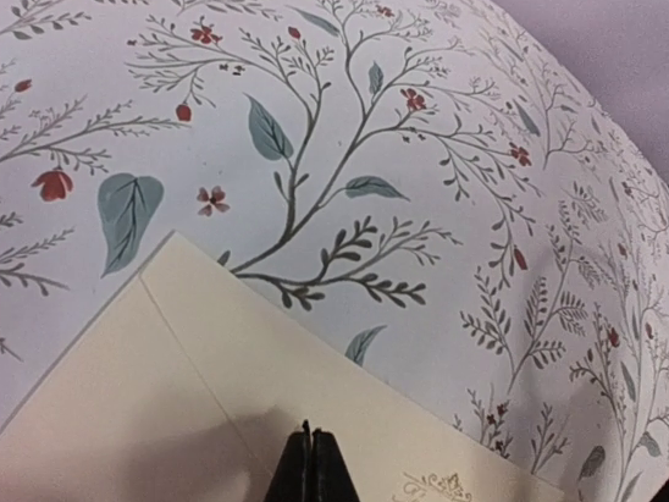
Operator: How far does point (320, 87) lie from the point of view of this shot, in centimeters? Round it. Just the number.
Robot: 17
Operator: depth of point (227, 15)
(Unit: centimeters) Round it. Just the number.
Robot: 17
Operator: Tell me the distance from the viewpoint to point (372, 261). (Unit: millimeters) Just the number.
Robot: 139
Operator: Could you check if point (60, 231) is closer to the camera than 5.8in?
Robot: Yes
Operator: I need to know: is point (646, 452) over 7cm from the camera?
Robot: Yes
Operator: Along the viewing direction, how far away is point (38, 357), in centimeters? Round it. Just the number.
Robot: 8
